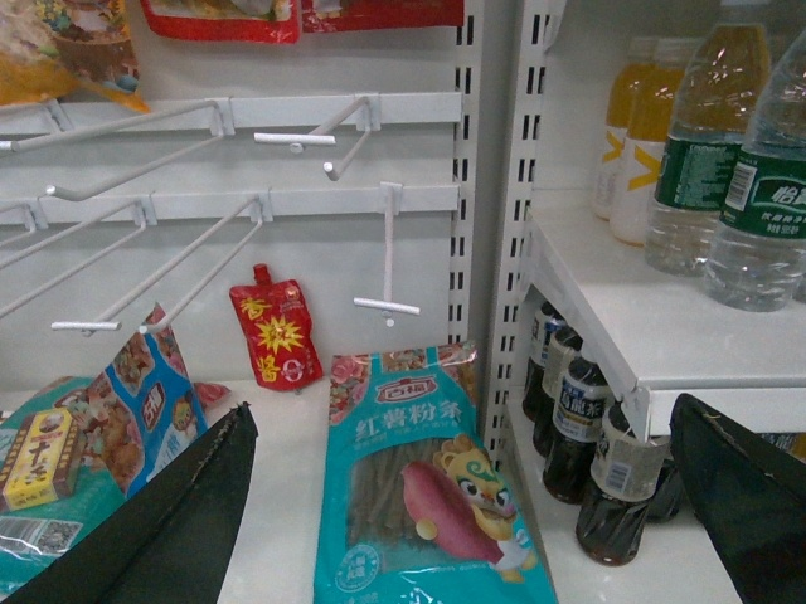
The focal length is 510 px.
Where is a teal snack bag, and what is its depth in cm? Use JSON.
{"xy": [423, 525], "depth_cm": 45.1}
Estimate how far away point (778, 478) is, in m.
0.075
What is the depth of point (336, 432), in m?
0.596
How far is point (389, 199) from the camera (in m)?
0.561
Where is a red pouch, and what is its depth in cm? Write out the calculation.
Location: (270, 308)
Opposite edges: (256, 265), (295, 388)
Size in pixels = √((295 - 256)² + (388 - 265)²) = 129 px
True size ≈ 17.5 cm
Depth = focal length × true size / size in pixels = 510 × 17.5 / 129 = 69.2 cm
